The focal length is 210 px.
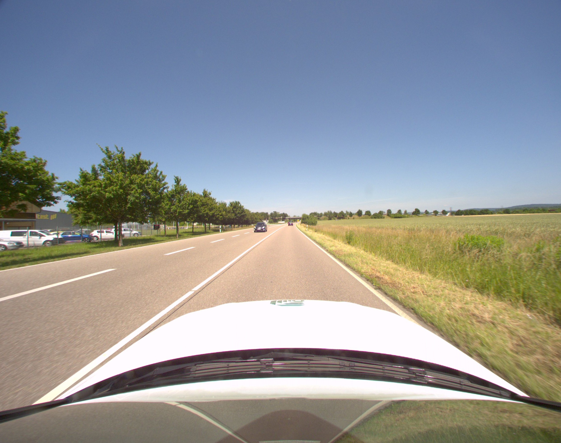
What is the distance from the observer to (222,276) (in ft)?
19.2

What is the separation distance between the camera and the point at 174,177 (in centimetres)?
2815

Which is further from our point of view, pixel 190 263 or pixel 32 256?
pixel 32 256

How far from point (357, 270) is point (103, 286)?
6.68 metres

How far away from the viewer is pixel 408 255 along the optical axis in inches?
335

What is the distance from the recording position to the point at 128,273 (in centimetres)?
646

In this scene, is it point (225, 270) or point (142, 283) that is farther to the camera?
point (225, 270)

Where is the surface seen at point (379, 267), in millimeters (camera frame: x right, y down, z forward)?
(2891, 1418, 6396)

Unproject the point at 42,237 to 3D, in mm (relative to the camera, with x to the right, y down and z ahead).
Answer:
(-26546, 1908, 23076)

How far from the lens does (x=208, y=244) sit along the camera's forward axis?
14809 millimetres

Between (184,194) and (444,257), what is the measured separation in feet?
97.7

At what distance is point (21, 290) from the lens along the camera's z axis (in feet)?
16.2

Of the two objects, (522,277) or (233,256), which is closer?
(522,277)

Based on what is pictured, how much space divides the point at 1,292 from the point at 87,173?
1605 cm

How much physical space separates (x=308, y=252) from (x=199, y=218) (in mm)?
31582

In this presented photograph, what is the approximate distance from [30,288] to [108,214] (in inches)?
825

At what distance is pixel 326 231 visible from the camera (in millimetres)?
23732

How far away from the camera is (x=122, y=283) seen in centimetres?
535

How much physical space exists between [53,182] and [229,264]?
1187cm

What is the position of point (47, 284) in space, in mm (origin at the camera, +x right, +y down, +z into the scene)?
(-6038, 1623, 5360)

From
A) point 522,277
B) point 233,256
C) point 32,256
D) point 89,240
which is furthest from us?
point 89,240

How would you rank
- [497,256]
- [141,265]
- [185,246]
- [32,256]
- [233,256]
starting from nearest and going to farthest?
[497,256], [141,265], [233,256], [185,246], [32,256]

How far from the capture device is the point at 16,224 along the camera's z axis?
3251 cm
